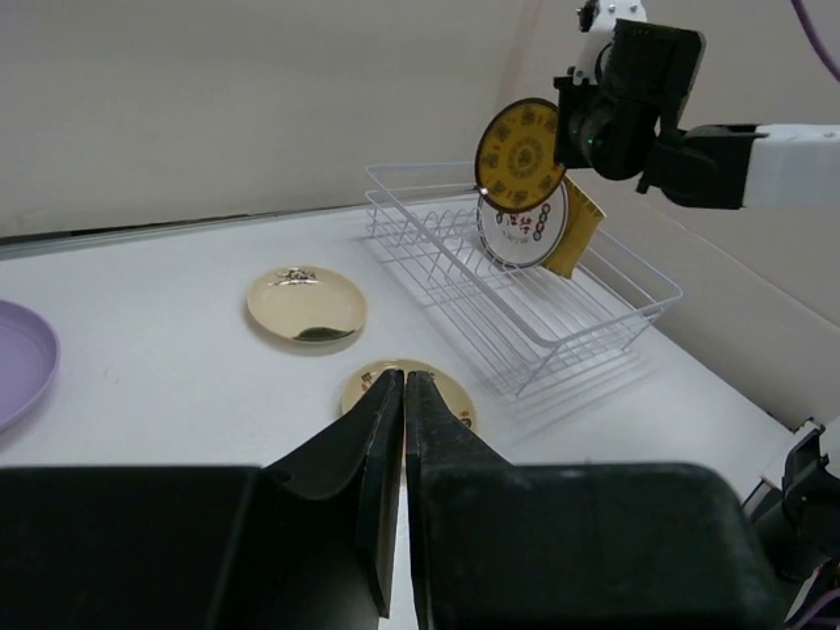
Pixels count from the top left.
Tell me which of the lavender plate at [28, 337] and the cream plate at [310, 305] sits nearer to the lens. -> the lavender plate
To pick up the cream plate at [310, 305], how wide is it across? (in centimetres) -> 14.8 centimetres
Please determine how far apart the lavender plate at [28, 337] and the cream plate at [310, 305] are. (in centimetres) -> 29.9 centimetres
